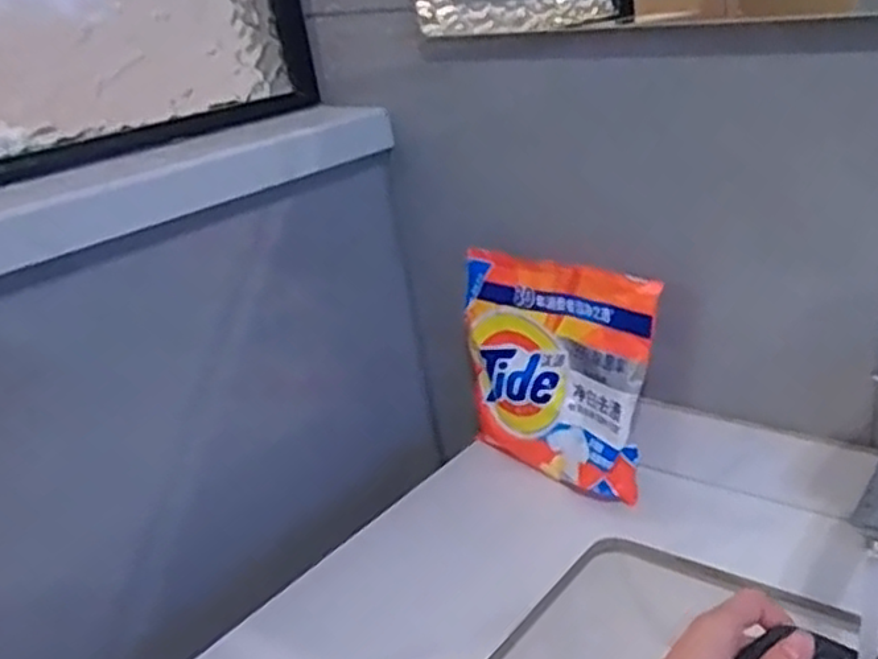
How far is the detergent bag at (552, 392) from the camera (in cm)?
68.2
